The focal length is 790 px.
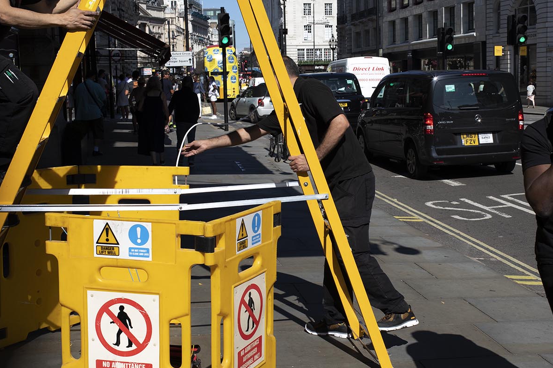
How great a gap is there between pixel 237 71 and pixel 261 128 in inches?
1614

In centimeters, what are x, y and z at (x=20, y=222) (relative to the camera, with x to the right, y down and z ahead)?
(-157, 24, 491)

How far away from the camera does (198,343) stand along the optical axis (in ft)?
16.2

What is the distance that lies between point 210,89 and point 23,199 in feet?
121

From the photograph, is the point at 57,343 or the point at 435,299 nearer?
the point at 57,343

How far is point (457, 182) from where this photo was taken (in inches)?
534

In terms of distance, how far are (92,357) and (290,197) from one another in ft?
4.00

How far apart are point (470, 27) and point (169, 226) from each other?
54.5m

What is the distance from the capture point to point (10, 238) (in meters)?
4.89

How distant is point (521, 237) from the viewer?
889 cm

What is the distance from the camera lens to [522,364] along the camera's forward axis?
4575 millimetres

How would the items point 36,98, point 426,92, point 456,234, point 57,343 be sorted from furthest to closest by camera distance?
1. point 426,92
2. point 456,234
3. point 57,343
4. point 36,98

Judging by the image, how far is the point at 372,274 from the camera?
16.6 ft

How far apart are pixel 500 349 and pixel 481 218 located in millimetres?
5557

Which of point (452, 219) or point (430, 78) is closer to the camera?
point (452, 219)

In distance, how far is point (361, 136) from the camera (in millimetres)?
17052

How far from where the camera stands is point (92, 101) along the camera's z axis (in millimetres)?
16322

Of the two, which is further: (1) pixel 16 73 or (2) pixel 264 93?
(2) pixel 264 93

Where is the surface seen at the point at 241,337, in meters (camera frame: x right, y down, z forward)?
(-0.16, 0.69, 3.53)

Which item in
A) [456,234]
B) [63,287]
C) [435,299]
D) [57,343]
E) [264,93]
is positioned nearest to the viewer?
[63,287]

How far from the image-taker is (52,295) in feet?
17.1

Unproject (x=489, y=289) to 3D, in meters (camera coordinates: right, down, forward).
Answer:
(1.77, 0.88, 6.49)

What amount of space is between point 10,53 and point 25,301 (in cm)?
556
